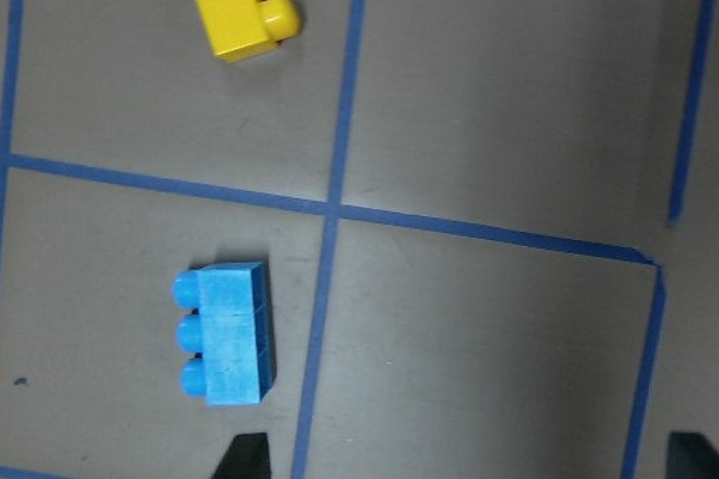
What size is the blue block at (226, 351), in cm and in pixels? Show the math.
Physical span ≈ 9.6 cm
Edge pixels: (218, 265), (231, 403)
Span in the image = √((231 − 218)² + (403 − 265)²) = 139 px
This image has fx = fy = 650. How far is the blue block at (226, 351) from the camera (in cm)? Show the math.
Distance = focal length × physical span / span in the image = 650 × 9.6 / 139 = 44.9 cm
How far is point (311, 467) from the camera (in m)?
0.48
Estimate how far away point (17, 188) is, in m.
0.47
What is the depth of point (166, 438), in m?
0.48
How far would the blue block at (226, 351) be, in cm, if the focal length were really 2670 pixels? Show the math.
Distance = focal length × physical span / span in the image = 2670 × 9.6 / 139 = 184.4 cm
